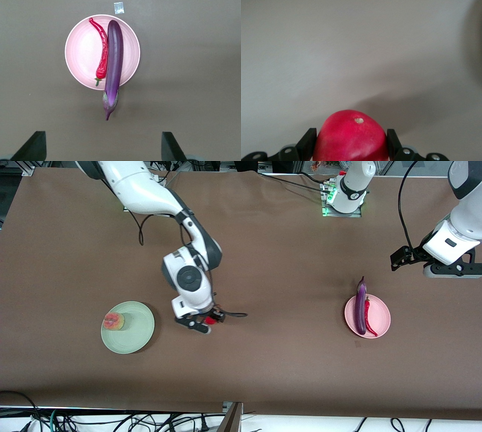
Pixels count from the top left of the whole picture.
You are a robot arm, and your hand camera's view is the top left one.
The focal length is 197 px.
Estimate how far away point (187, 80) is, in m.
0.53
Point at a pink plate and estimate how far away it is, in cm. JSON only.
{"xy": [82, 47], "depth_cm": 52.5}
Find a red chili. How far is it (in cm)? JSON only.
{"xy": [104, 52], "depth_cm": 50.8}
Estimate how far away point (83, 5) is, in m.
0.52
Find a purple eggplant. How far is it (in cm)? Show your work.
Location: (114, 59)
Opposite edges: (112, 111), (116, 21)
Apparent size = sqrt((116 - 112)**2 + (111 - 21)**2) = 90 px
True size ~ 22.4 cm
Depth = focal length * true size / apparent size = 197 * 22.4 / 90 = 49.0 cm
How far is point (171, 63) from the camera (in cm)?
53.0
